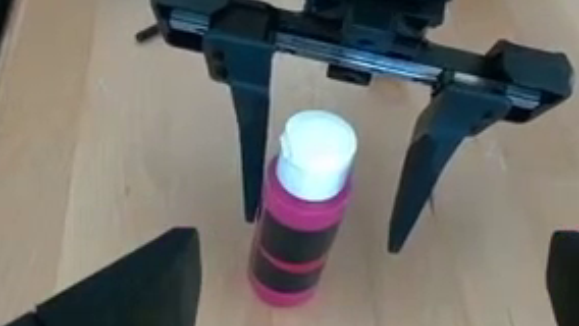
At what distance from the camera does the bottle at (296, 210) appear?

24.7 centimeters

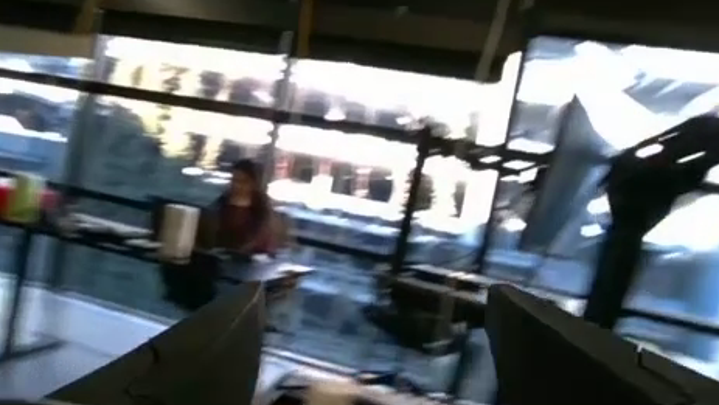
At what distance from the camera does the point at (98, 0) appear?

363.6 centimeters

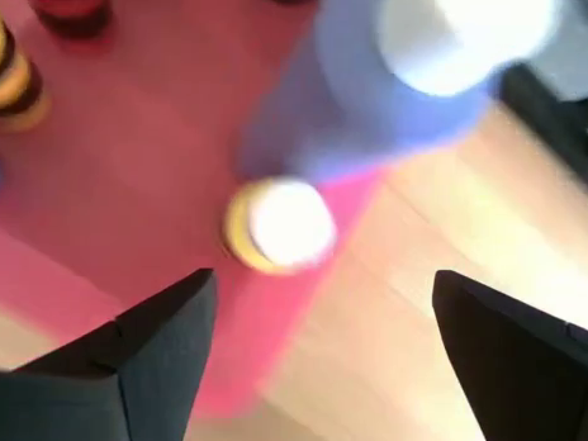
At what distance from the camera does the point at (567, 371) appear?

6.3 centimeters

